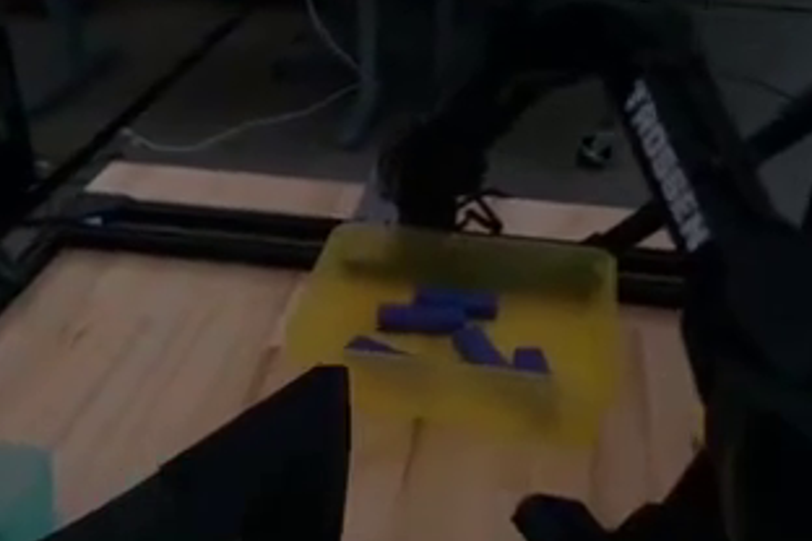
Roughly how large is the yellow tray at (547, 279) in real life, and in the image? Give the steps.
Physical span ~ 27.5 cm
Edges: (298, 308), (620, 351)
Span in the image = sqrt((620 - 298)**2 + (351 - 308)**2) = 325 px
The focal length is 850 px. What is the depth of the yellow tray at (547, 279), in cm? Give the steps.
Depth = focal length * physical span / span in the image = 850 * 27.5 / 325 = 71.9 cm
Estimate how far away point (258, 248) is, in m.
0.84
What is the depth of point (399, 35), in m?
3.14
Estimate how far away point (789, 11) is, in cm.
448.3
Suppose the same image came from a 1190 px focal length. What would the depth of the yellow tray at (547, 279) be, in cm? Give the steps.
Depth = focal length * physical span / span in the image = 1190 * 27.5 / 325 = 100.7 cm
